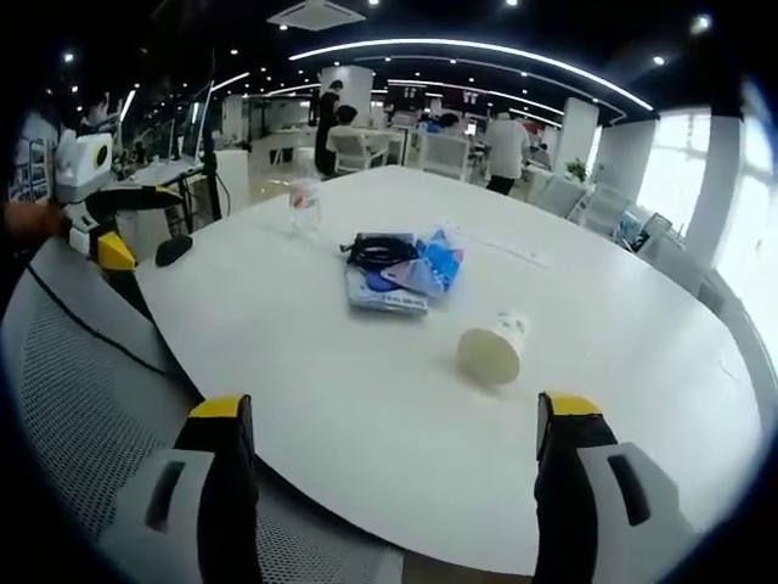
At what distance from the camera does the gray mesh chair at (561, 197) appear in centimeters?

approximately 132.2 centimetres

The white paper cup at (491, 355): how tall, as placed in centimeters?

approximately 6.3 centimetres

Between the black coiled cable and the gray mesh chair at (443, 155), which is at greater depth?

the gray mesh chair

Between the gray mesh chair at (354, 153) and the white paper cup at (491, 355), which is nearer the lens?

the white paper cup

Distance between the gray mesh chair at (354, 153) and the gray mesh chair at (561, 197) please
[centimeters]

approximately 237.3 centimetres

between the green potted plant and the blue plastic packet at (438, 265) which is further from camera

the green potted plant

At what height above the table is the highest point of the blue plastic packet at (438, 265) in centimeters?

approximately 5.2 centimetres

